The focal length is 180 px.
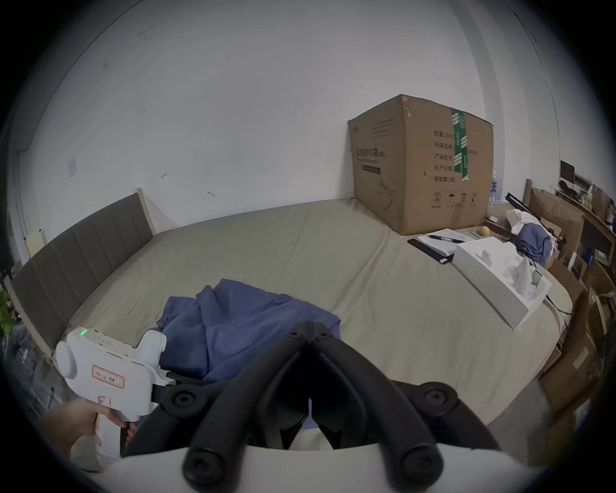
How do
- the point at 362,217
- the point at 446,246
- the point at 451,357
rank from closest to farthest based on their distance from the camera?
the point at 451,357 < the point at 446,246 < the point at 362,217

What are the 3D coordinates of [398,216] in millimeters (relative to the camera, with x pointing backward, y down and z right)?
(-634, -116, 343)

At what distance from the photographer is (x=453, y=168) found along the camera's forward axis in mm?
504

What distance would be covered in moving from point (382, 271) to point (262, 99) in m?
1.104

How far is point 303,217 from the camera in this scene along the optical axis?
884 mm

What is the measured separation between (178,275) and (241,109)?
965 millimetres

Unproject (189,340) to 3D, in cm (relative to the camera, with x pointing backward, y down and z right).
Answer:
(-25.5, 16.8, -21.2)

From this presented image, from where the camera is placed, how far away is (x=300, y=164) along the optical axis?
1043mm

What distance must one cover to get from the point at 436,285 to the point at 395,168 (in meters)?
0.435

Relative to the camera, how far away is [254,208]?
1.143 m

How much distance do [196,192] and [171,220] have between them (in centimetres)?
32.0

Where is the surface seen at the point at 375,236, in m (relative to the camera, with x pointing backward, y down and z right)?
(-0.629, -0.036, 0.245)

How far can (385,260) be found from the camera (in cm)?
49.3

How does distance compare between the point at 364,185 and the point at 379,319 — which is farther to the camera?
the point at 364,185

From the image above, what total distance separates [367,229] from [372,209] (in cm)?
24.2

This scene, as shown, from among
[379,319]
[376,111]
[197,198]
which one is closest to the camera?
[379,319]

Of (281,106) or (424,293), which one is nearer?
(424,293)

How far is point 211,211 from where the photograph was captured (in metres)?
1.118

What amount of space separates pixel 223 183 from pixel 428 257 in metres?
1.156

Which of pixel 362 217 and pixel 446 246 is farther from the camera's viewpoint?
pixel 362 217

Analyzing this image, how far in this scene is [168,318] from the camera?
1.084 feet

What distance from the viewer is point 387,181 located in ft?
2.200

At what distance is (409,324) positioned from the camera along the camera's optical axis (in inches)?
11.76
